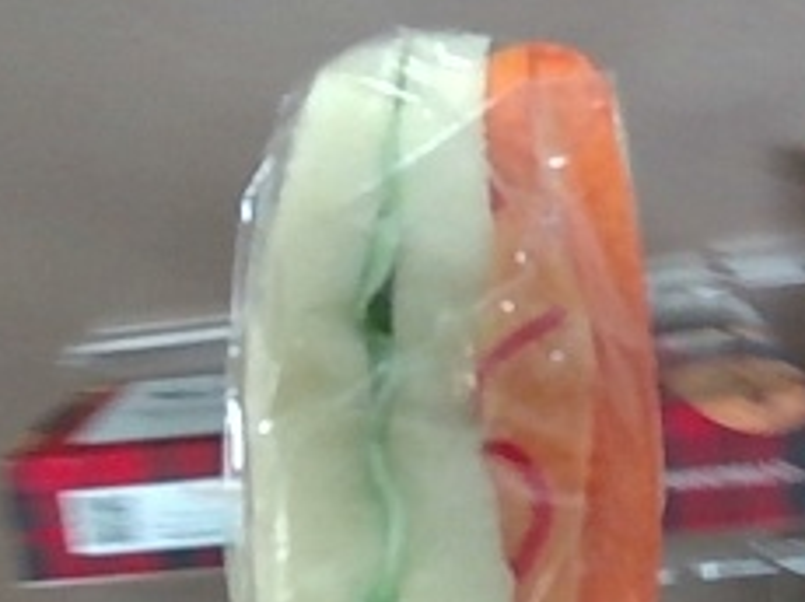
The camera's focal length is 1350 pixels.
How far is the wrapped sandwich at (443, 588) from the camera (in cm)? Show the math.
Actual size ≈ 4.3 cm
Edge pixels: (231, 587), (651, 589)
Apparent size = √((651 − 231)² + (589 − 587)²) = 420 px
Distance from the camera = focal length × actual size ÷ apparent size = 1350 × 4.3 ÷ 420 = 13.8 cm
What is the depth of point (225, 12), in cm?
48.0
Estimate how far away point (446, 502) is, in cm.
13.0
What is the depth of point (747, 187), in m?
0.494
